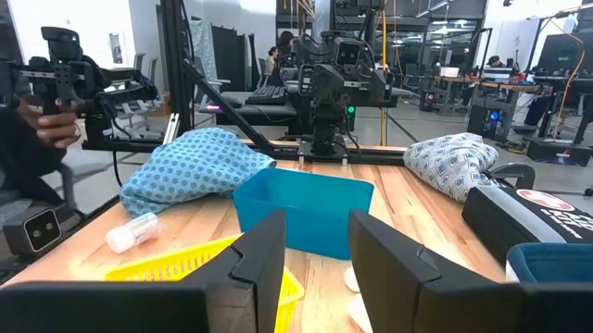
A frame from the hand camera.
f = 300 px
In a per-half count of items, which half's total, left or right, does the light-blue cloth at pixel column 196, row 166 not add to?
right
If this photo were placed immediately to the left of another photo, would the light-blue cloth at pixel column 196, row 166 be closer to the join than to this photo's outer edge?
no
